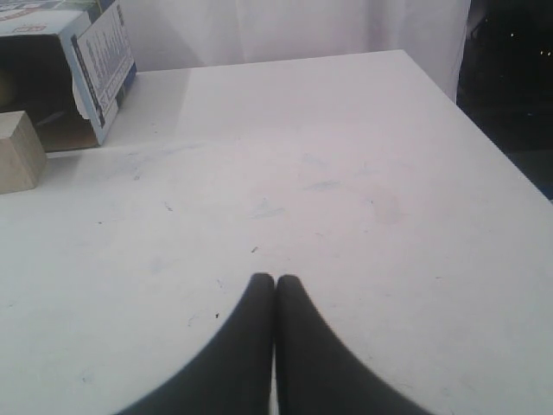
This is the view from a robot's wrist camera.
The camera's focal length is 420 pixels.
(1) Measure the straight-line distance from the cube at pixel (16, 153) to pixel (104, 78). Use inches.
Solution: Straight line: 5.3 inches.
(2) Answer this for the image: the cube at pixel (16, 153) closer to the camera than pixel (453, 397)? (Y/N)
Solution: N
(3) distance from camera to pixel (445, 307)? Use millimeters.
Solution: Roughly 248 millimeters.
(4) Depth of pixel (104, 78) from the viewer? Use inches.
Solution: 17.9 inches.
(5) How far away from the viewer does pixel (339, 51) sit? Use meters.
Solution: 0.633 meters, roughly.
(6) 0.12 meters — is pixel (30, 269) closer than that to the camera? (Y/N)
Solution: N
